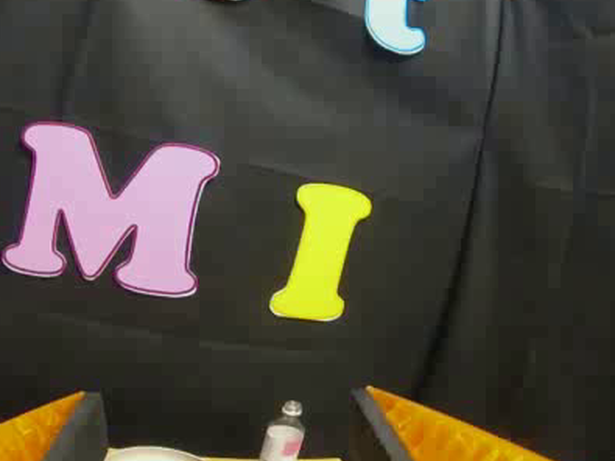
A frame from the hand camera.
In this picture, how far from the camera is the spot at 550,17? 109.0 centimeters
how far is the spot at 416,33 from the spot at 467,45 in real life 17.8 centimeters
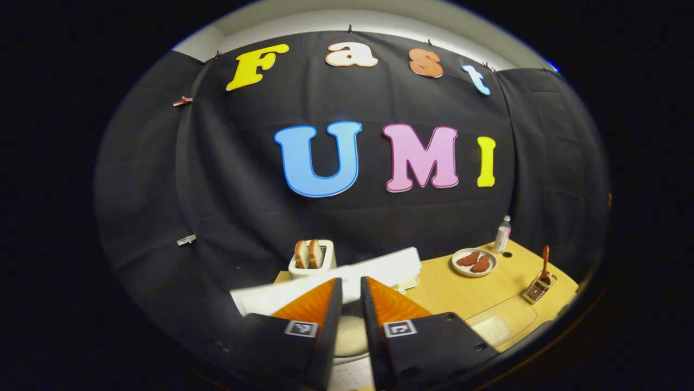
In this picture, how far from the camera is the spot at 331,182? 62.5 centimeters
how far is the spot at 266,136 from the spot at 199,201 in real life 44.9 centimeters
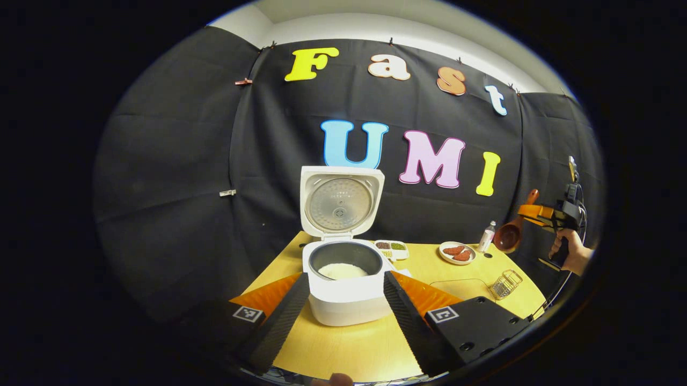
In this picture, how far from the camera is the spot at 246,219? 88.2 centimeters
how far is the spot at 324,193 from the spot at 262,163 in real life 55.3 centimeters
